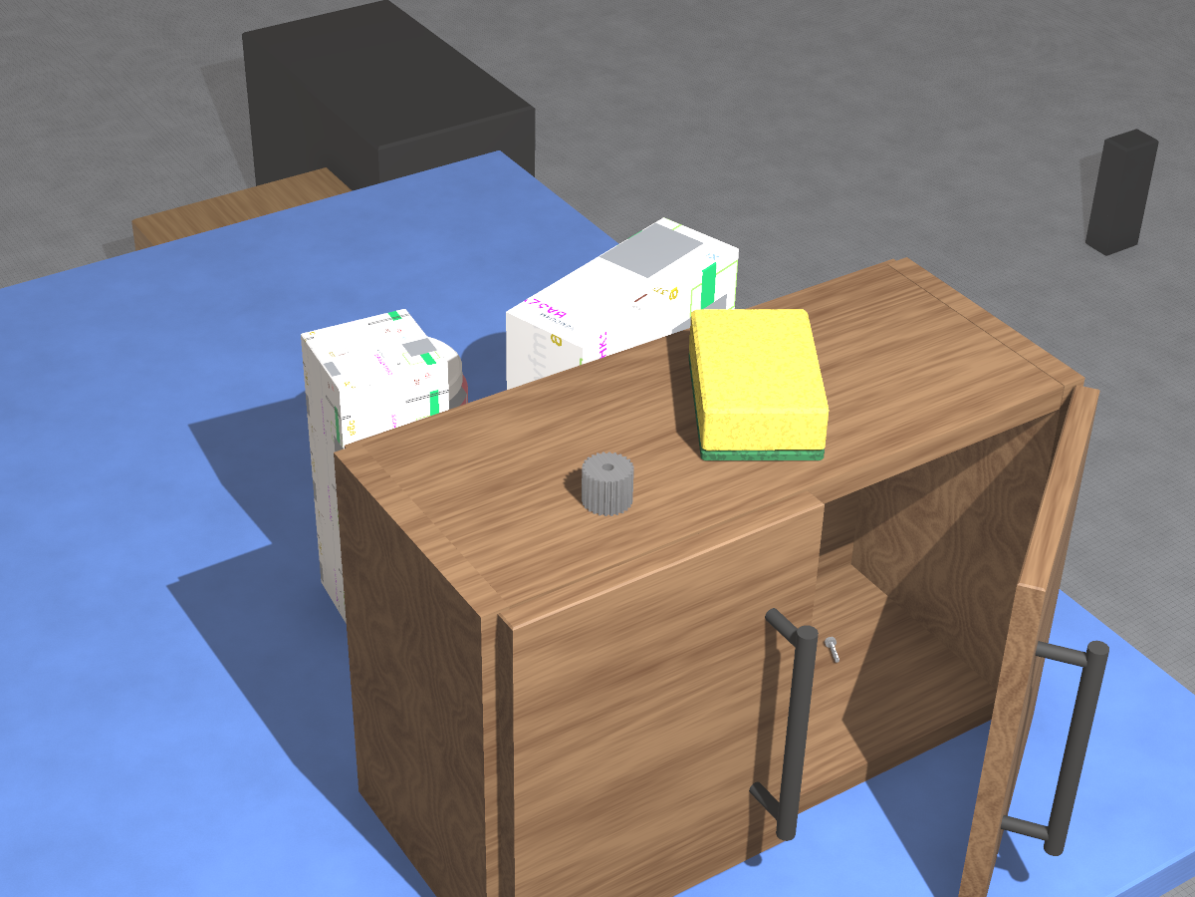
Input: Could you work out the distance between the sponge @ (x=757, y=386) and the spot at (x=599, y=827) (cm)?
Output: 25
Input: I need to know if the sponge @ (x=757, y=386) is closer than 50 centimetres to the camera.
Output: No.
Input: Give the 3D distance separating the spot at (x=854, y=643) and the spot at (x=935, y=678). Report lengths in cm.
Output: 6
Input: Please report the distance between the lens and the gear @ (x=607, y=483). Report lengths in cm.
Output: 98
